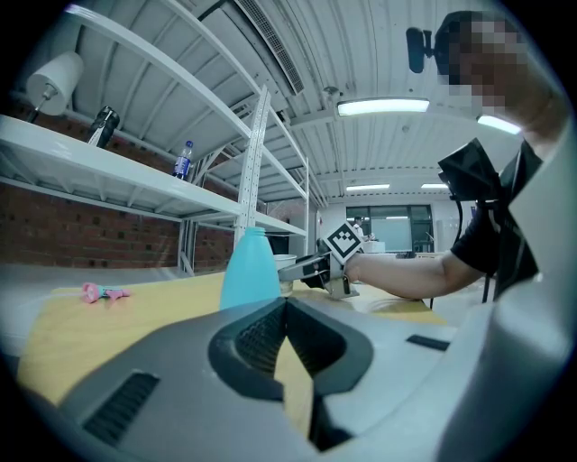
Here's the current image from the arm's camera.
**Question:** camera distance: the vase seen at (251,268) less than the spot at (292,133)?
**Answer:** yep

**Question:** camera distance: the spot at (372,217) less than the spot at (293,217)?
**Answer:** nope

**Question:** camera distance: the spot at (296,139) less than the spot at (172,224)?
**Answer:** nope

